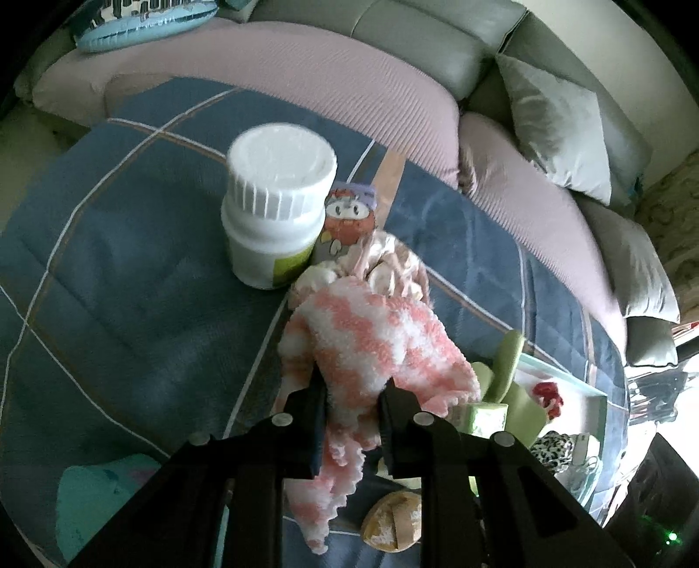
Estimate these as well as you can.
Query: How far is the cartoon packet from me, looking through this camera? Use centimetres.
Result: 18.8cm
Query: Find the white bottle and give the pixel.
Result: (275, 210)
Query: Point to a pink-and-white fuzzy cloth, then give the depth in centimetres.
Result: (371, 341), 9.9cm
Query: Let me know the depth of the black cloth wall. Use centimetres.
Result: not in the image
